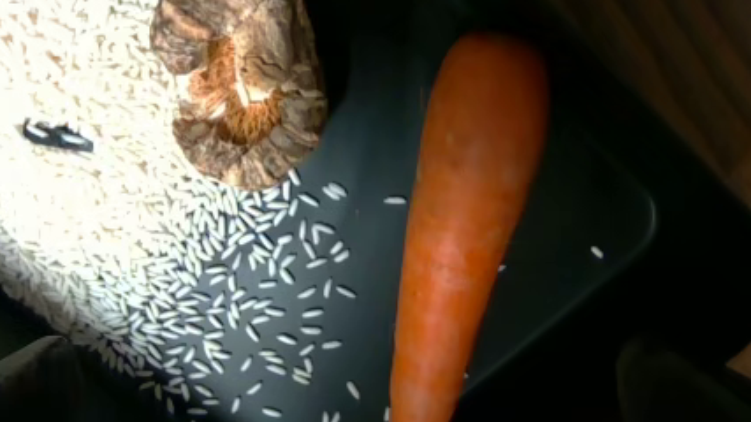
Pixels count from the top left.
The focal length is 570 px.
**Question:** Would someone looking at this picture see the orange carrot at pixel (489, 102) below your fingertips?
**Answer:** No.

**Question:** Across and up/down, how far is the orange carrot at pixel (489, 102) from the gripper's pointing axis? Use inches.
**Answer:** 1.3 inches to the right, then 1.0 inches up.

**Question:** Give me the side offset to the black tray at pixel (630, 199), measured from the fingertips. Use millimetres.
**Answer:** 85 millimetres to the right.

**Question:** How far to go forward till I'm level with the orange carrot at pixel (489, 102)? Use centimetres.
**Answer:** 5.6 centimetres.

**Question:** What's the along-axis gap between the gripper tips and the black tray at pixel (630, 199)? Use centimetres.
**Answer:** 7.9 centimetres.

